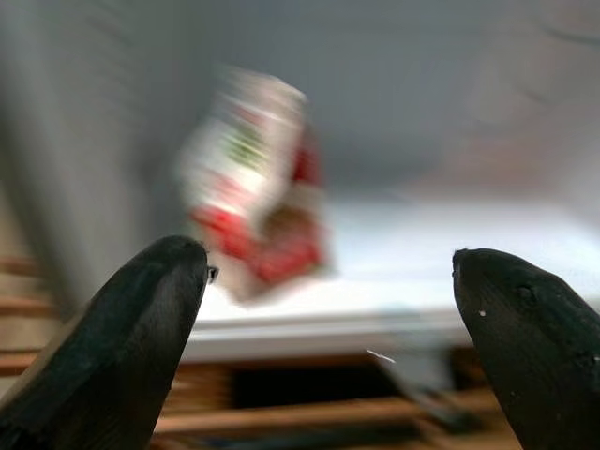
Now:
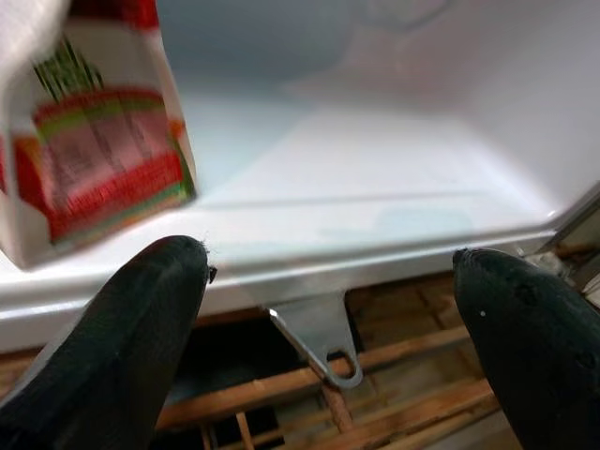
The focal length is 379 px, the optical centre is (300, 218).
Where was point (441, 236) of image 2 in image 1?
hidden
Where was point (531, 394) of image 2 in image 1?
on the gripper
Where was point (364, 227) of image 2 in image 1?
[447, 279]
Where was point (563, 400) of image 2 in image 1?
on the gripper
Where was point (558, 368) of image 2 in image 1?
on the gripper
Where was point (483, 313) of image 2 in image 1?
on the gripper
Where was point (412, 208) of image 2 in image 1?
hidden
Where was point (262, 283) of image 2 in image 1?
[368, 311]
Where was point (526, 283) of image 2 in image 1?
on the gripper
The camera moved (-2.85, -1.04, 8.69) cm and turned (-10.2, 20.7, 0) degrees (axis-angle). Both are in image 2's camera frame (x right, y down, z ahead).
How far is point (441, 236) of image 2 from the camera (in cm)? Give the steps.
Same point in image 1: hidden, so can't triangulate
Estimated depth ≈ 19.4 cm
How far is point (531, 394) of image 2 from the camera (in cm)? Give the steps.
Same point in image 1: it moves with the camera, so can't triangulate
Estimated depth ≈ 7.0 cm
